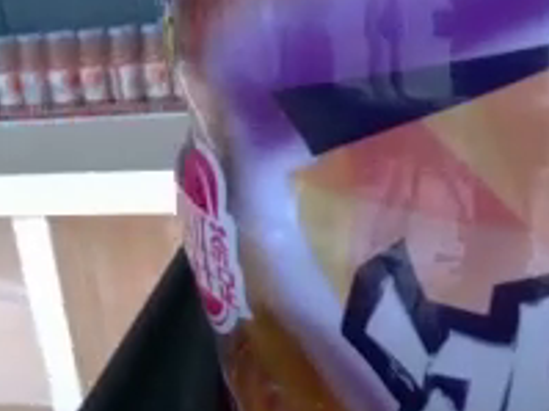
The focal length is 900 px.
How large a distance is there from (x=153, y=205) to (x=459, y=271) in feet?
1.039

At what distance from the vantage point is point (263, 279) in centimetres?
7.9

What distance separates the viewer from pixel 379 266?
0.237 feet

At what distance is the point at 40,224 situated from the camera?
1.246 ft

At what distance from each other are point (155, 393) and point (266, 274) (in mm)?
25

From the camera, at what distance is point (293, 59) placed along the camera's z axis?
2.73 inches

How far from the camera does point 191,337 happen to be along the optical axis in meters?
0.101

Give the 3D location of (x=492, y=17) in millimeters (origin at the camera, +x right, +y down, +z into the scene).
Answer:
(15, -13, 63)

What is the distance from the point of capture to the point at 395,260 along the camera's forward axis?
7.2 centimetres

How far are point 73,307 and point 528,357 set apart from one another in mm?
340

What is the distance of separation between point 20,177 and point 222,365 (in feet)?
1.023

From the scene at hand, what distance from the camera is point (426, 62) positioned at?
6.5 centimetres

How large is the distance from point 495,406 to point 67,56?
2.046 metres

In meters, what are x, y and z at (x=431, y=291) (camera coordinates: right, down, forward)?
(0.013, 0.007, 0.072)

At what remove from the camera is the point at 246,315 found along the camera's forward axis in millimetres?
82

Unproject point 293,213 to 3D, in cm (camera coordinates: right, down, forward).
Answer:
(0.2, 0.1, 7.4)

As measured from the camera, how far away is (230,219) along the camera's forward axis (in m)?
0.079
